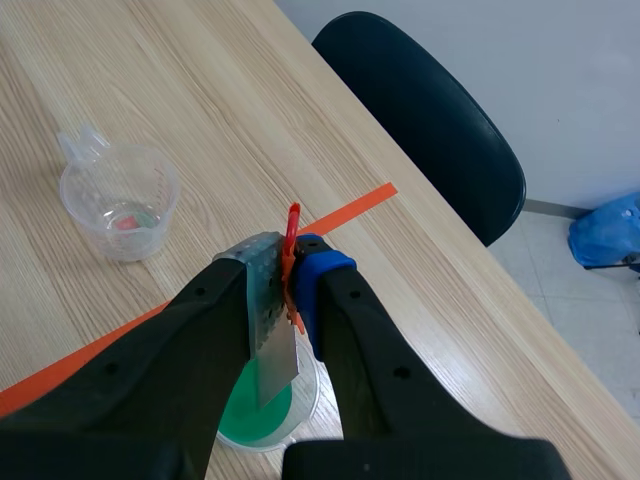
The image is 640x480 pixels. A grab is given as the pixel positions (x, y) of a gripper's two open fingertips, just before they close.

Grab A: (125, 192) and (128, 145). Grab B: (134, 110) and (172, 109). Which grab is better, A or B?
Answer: A

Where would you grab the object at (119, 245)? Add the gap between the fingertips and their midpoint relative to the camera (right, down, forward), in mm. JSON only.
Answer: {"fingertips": [[47, 213], [103, 204]], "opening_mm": 44, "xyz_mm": [-221, -26, 342]}

